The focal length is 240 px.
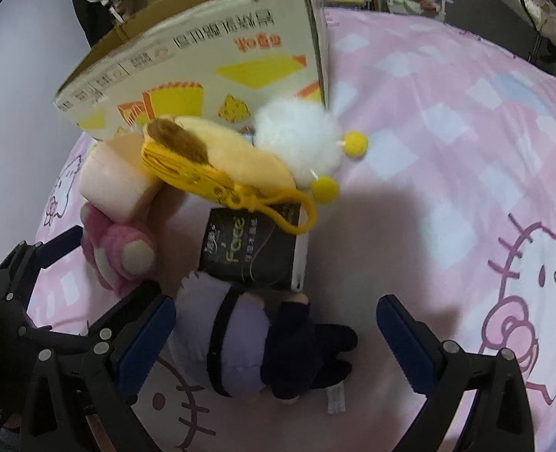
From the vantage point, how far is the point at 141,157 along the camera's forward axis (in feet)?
0.461

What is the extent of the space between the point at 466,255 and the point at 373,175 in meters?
0.083

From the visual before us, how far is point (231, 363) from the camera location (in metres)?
0.099

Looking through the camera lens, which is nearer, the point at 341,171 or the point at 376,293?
the point at 376,293

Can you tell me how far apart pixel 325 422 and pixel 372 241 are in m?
0.118

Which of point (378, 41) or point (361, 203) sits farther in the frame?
point (378, 41)

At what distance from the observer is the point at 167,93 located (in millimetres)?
138

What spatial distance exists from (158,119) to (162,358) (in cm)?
16.6

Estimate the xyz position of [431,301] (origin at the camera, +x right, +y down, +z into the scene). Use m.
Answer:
(0.090, 0.044, 0.114)

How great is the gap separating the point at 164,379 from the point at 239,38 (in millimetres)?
234

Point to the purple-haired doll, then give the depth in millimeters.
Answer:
(246,342), 104 millimeters

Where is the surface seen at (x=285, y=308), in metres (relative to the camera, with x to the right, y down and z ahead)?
(0.004, 0.044, 0.123)

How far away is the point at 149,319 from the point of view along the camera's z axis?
0.265 feet

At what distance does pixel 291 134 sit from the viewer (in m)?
0.122

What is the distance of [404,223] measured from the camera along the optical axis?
0.435 feet

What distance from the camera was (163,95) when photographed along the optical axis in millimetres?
140

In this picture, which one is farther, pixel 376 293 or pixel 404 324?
pixel 376 293

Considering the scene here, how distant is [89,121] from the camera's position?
0.166 meters
